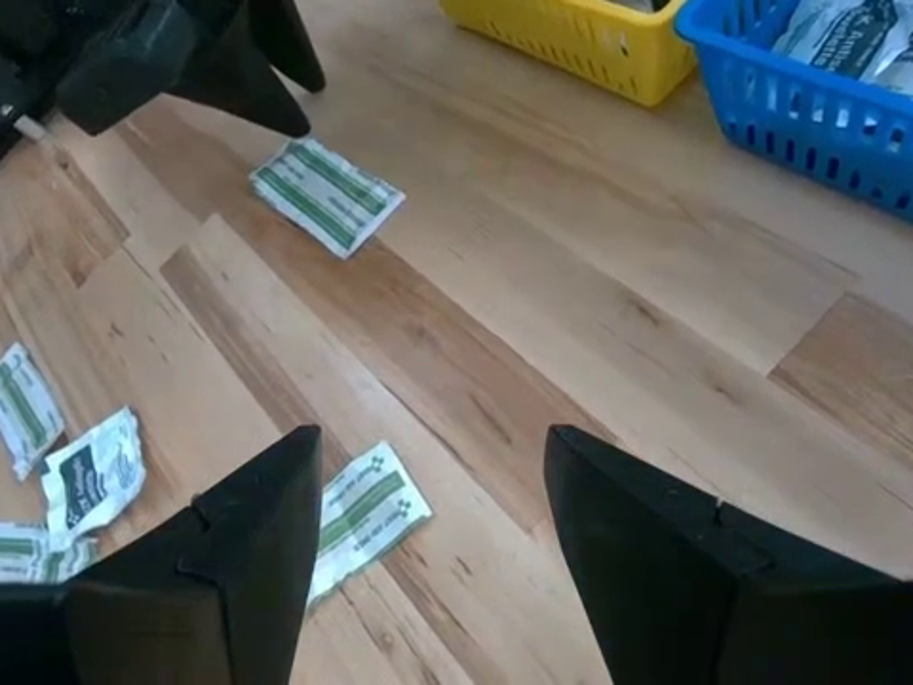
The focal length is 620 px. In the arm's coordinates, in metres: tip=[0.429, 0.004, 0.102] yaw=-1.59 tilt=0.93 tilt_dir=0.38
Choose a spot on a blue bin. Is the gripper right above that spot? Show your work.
Blue bin: pixel (870, 141)
Where the gripper would land: (576, 539)
Gap right in the picture ≈ 0.100 m
Gap up in the picture ≈ 0.095 m
Picture right, in the arm's axes = (cos(yaw), sin(yaw)) = (cos(-1.59), sin(-1.59)) = (-0.019, -1.000)
Picture up, in the arm's axes = (-sin(yaw), cos(yaw)) = (1.000, -0.019)
Move = gap right × picture right + gap up × picture up = 0.100 × (-0.019, -1.000) + 0.095 × (1.000, -0.019) = (0.093, -0.102) m
New position = tip + move = (0.429, 0.004) + (0.093, -0.102) = (0.522, -0.098) m
Distance to move = √(0.093² + (-0.102)²) = 0.138 m
Lined up (within 0.02 m)? 0.138 ≥ 0.02, so no
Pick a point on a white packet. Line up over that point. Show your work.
White packet: pixel (92, 478)
Where the gripper would land: (576, 539)
Gap right in the picture ≈ -0.211 m
Gap up in the picture ≈ 0.039 m
Picture right, in the arm's axes = (cos(yaw), sin(yaw)) = (cos(-1.59), sin(-1.59)) = (-0.019, -1.000)
Picture up, in the arm's axes = (-sin(yaw), cos(yaw)) = (1.000, -0.019)
Move = gap right × picture right + gap up × picture up = -0.211 × (-0.019, -1.000) + 0.039 × (1.000, -0.019) = (0.043, 0.210) m
New position = tip + move = (0.429, 0.004) + (0.043, 0.210) = (0.472, 0.214) m
Distance to move = √(0.043² + 0.210²) = 0.214 m
Lined up before moving (within 0.02 m)? 0.214 ≥ 0.02, so no
